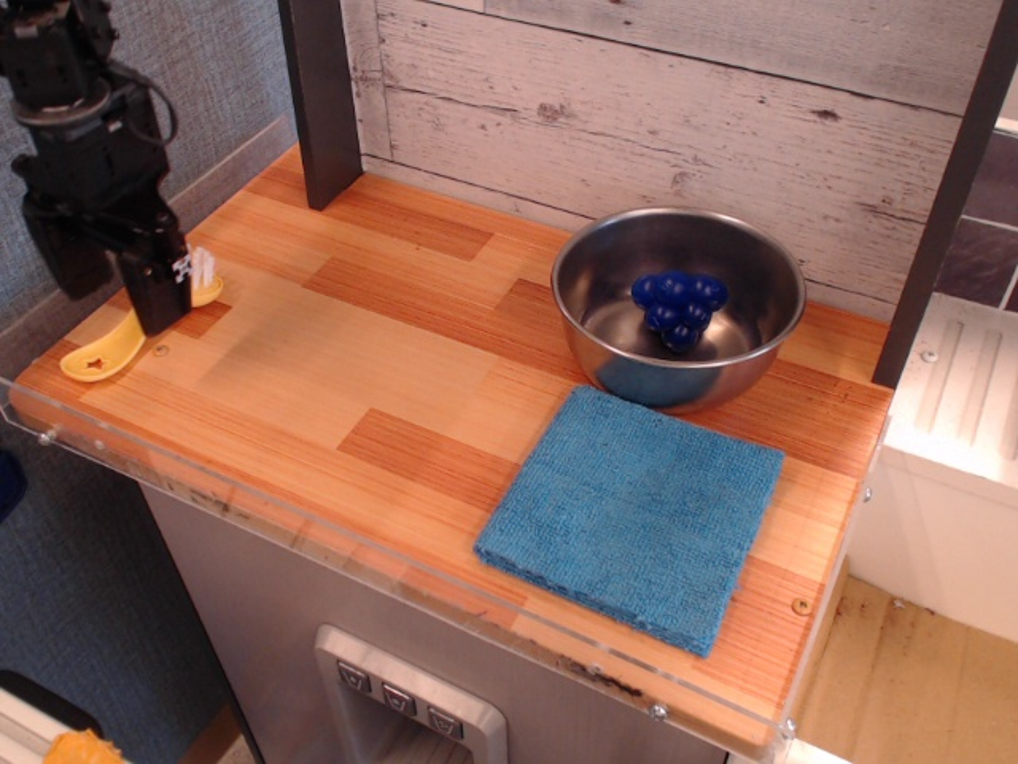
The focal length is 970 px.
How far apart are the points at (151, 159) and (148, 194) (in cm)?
2.0
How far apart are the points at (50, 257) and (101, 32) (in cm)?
11.8
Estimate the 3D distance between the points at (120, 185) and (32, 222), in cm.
5.6
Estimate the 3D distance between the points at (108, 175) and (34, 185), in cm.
4.6
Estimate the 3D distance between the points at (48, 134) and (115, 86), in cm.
3.4
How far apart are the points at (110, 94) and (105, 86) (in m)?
0.004
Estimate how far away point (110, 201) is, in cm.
42.4
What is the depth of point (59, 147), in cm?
40.2
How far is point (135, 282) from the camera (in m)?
0.43
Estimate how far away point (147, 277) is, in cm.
42.5
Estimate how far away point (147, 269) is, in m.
0.42
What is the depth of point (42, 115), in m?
0.39
